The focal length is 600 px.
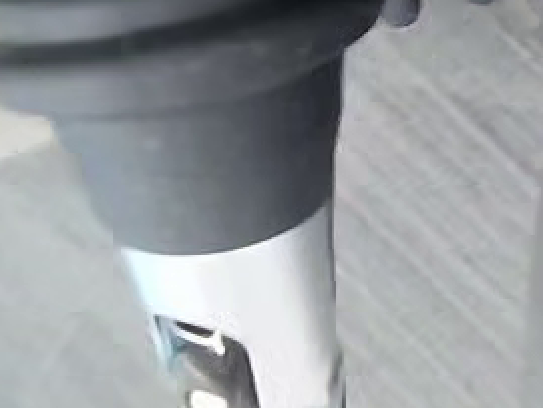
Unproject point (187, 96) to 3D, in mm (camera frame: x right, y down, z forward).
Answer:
(-7, -10, 54)

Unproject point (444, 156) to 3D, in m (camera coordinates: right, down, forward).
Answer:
(0.195, -0.054, 0.658)

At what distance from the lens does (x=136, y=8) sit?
0.172ft

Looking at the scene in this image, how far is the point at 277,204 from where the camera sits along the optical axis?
64 mm

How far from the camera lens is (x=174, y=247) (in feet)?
0.215

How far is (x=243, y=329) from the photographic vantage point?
7.0 cm

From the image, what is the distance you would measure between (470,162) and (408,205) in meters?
0.106

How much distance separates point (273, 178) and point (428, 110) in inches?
24.15

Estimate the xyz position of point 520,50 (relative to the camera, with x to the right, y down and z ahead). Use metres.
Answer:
(0.239, -0.147, 0.548)

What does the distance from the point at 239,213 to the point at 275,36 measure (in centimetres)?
1.9

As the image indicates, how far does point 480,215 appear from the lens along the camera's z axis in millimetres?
665

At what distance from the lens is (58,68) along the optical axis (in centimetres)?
5.6

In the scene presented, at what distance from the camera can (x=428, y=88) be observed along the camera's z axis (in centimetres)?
62.9

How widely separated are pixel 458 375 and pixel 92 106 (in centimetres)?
82.1

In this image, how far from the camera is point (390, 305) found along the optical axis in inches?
31.95

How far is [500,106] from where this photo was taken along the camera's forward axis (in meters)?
0.590
